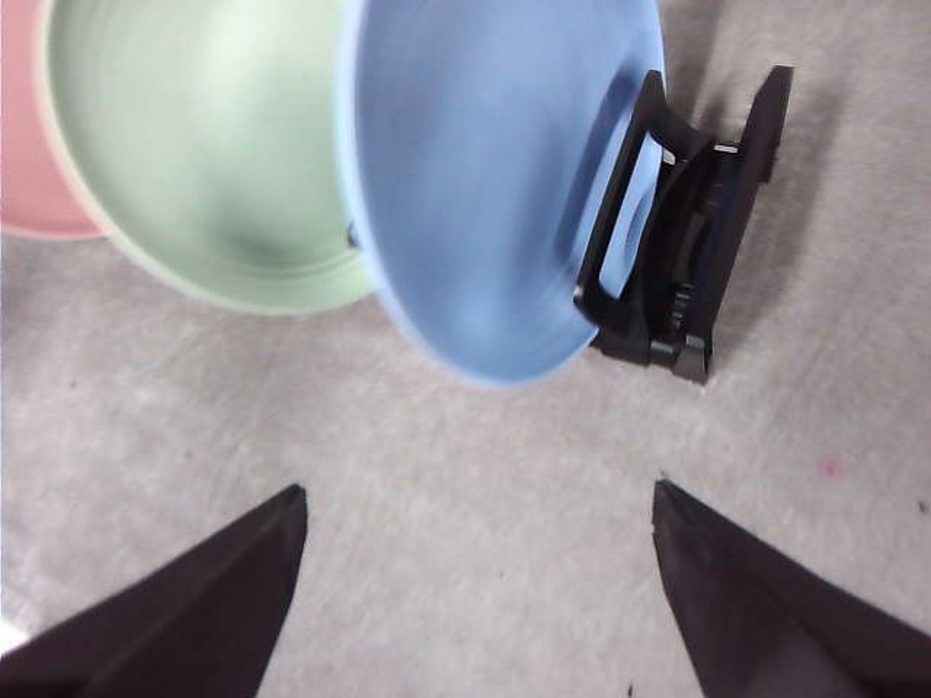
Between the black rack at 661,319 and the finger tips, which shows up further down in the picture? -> The finger tips are further down in the picture.
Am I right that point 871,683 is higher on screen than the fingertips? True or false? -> False.
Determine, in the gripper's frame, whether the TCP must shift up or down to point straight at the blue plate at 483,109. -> Move up.
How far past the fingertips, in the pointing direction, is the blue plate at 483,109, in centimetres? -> 14.9 centimetres or so.
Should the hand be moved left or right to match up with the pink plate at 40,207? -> My answer: left.
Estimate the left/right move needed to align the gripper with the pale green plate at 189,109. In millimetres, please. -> Looks like 137 millimetres left.
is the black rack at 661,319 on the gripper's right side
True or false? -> true
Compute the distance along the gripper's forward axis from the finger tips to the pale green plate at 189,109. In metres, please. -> Approx. 0.229 metres.
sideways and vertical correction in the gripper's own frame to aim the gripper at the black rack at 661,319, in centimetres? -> You'd move 8.6 centimetres right and 2.8 centimetres down.
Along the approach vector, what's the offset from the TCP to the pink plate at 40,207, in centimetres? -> Estimated 29.4 centimetres.
